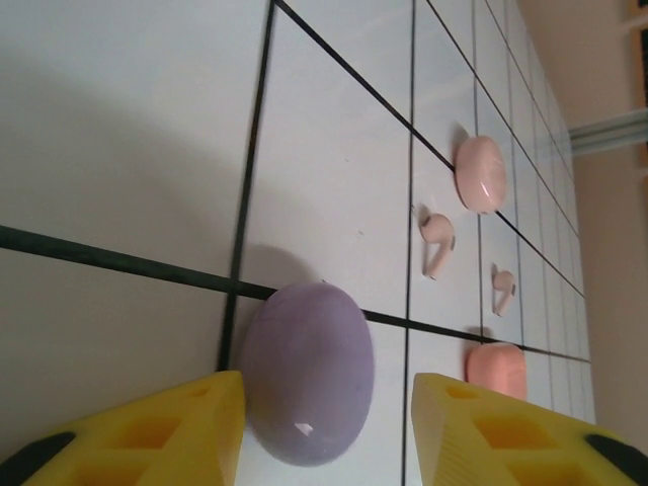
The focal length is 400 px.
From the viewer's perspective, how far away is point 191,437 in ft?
0.212

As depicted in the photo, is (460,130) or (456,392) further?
(460,130)

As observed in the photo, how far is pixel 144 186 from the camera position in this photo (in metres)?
0.094

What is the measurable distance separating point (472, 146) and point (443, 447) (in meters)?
0.211

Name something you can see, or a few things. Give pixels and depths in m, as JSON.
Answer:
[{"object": "coral charging case", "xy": [496, 370], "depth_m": 0.221}, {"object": "white tiled tabletop", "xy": [123, 133], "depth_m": 0.091}, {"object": "pink charging case", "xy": [481, 172], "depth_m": 0.240}, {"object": "lilac charging case", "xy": [309, 385], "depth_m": 0.095}]

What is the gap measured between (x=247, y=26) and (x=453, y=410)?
12.2 cm

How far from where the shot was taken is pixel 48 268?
7.7 cm

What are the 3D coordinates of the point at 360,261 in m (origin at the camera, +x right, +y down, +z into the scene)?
(0.016, 0.007, 0.160)

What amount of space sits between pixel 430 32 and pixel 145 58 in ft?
0.670

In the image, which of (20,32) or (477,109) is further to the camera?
(477,109)

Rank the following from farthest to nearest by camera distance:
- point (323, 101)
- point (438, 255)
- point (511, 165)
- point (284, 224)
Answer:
1. point (511, 165)
2. point (438, 255)
3. point (323, 101)
4. point (284, 224)

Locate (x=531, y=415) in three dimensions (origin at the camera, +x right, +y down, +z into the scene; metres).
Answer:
(0.036, 0.030, 0.069)

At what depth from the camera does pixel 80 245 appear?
0.082 meters

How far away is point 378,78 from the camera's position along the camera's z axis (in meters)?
0.187

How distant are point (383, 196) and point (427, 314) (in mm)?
65

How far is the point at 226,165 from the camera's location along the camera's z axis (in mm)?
113

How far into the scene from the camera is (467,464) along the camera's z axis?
6.0 cm

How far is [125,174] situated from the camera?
91mm
